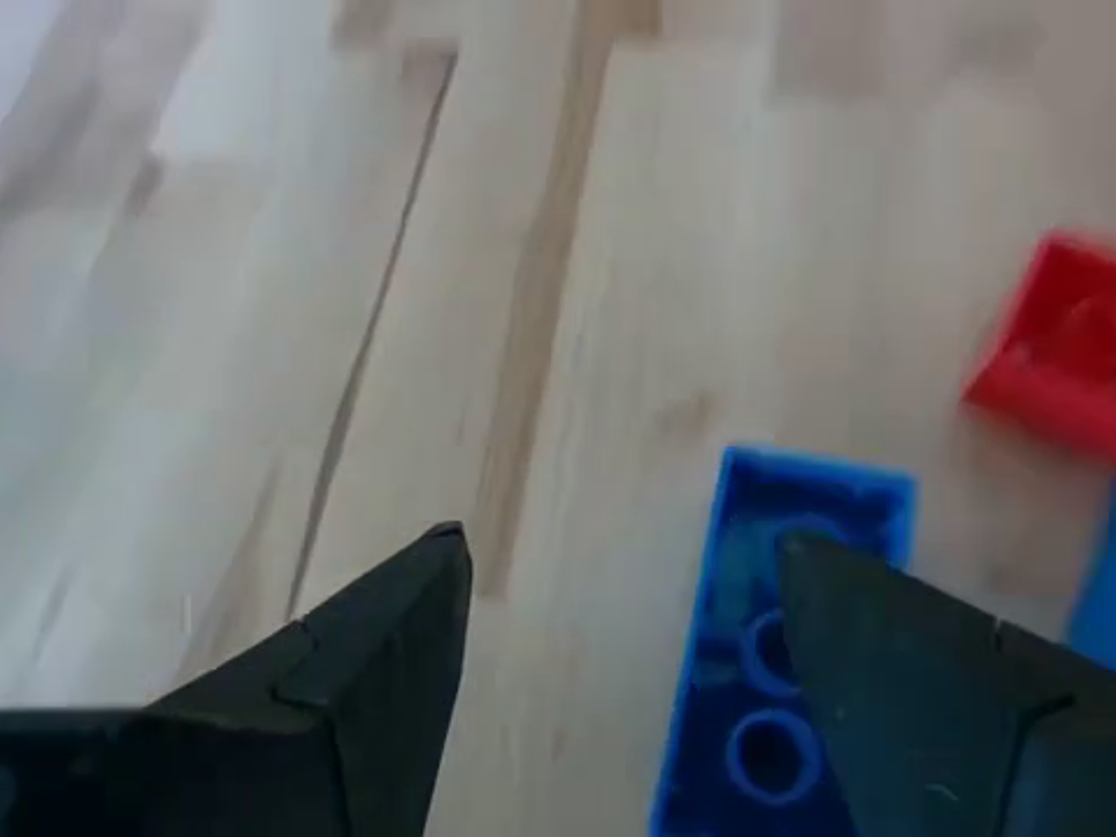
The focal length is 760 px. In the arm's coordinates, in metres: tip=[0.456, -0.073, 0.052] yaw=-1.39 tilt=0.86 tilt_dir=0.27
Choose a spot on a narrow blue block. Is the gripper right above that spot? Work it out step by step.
Narrow blue block: pixel (773, 675)
Where the gripper would land: (633, 624)
Offset right in the image: about 0.022 m
Offset up in the image: about -0.014 m
Image right, in the arm's axes = (cos(yaw), sin(yaw)) = (cos(-1.39), sin(-1.39)) = (0.180, -0.984)
Image up, in the arm's axes = (-sin(yaw), cos(yaw)) = (0.984, 0.180)
Move = offset right * image right + offset up * image up = 0.022 * (0.180, -0.984) + (-0.014) * (0.984, 0.180) = (-0.010, -0.024) m
New position = tip + move = (0.456, -0.073) + (-0.010, -0.024) = (0.446, -0.097) m
Length of the move = sqrt((-0.010)^2 + (-0.024)^2) = 0.026 m
Lined up (within 0.02 m)? 0.026 >= 0.02, so no
